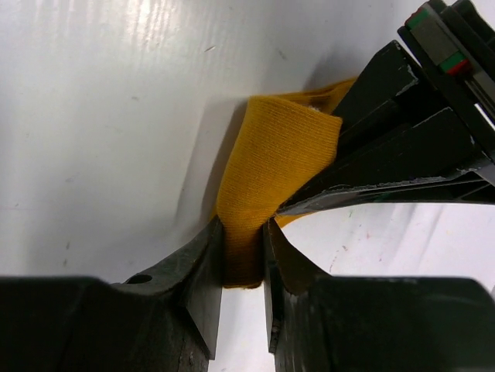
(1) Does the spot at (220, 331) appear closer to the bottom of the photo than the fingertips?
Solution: yes
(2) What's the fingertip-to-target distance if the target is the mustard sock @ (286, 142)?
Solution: about 49 millimetres
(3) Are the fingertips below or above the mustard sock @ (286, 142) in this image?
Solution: below
